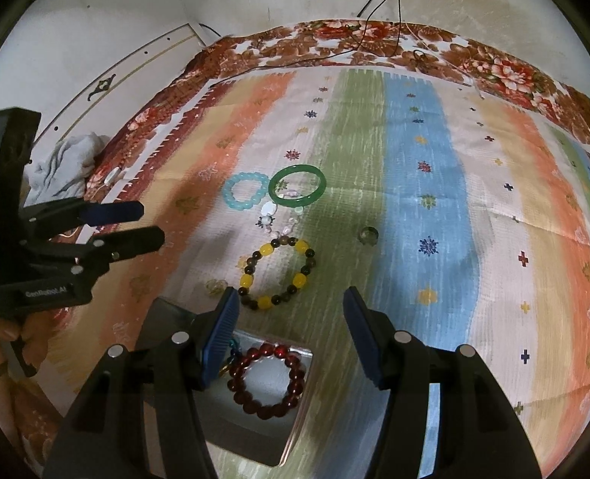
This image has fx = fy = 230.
**Question:** Could you check if the point at <128, 314> is closer to the camera than 45 cm?
**Answer:** yes

**Question:** The point at <352, 79> is it farther from camera than the point at <179, 284>?
**Answer:** yes

**Question:** depth of the point at <452, 67> relative to the box at <293, 419>, how much more
Reply in plain English. Don't guess: give 'can't see it' if it isn't shown.
**Answer:** My estimate is 26.9 cm.

